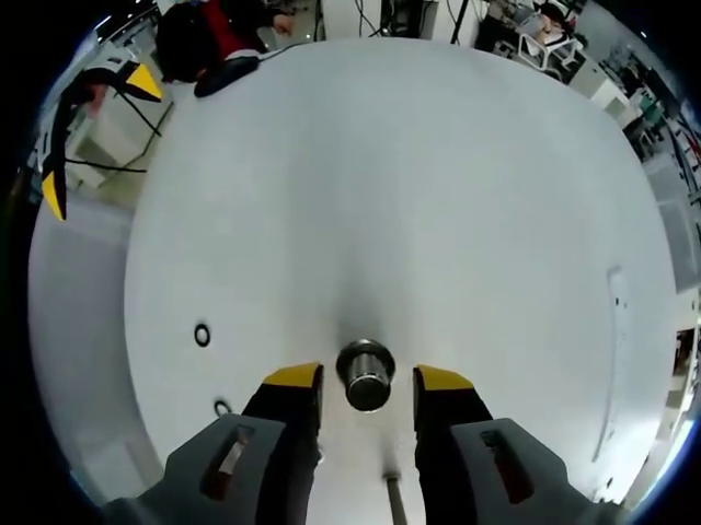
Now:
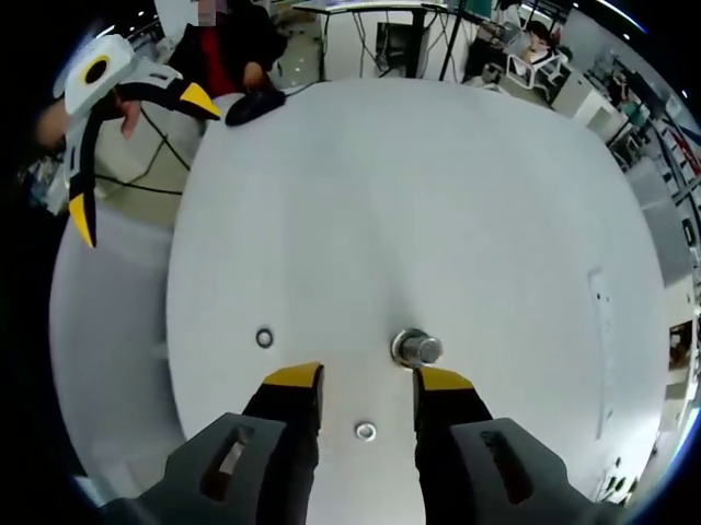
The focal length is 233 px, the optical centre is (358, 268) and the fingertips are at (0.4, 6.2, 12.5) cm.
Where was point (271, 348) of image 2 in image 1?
[208, 346]
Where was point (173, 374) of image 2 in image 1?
[131, 366]
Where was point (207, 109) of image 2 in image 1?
[149, 92]
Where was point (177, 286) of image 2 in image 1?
[136, 274]
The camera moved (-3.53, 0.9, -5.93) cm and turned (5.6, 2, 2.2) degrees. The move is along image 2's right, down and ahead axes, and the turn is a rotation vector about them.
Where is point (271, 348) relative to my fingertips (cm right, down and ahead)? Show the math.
Match in image 1: (208, 346)
Lens distortion: too large to triangulate
Depth ≈ 19.6 cm
Right of the camera ≈ -8.0 cm
Down from the camera ≈ 7.4 cm
Offset = (right, down, depth) − fingertips = (-8.0, 7.4, 19.6) − (0.4, 6.2, 12.5) = (-8.4, 1.2, 7.1) cm
Between the fingers? no
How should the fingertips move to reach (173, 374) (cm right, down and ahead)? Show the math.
Match in image 1: (131, 366)
Lens distortion: too large to triangulate
Depth ≈ 18.1 cm
Right of the camera ≈ -21.0 cm
Down from the camera ≈ 12.1 cm
Offset = (right, down, depth) − fingertips = (-21.0, 12.1, 18.1) − (0.4, 6.2, 12.5) = (-21.4, 5.9, 5.6) cm
Between the fingers? no
